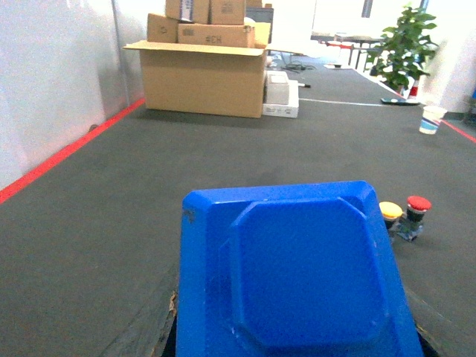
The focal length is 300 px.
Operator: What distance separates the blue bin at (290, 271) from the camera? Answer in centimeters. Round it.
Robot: It's about 6 cm away.
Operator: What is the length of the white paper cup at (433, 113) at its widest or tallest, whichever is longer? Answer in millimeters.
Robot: I'd put the white paper cup at (433, 113) at 100 mm.
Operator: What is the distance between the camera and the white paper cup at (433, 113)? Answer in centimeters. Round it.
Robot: 108 cm, roughly.
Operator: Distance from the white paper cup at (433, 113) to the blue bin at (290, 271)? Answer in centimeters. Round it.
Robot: Estimated: 125 cm.
